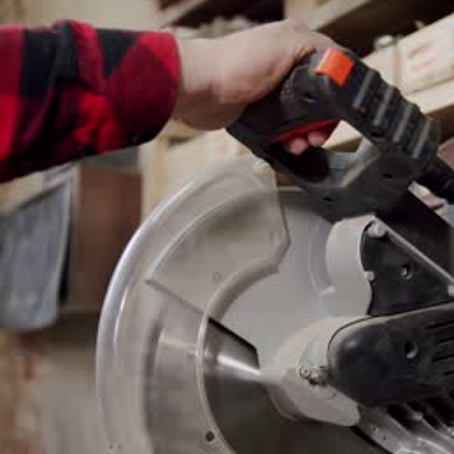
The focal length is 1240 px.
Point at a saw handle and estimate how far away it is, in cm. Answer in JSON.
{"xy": [363, 113], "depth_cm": 99.4}
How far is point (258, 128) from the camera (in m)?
1.025
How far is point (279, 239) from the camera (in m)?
1.091
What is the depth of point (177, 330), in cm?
105.1
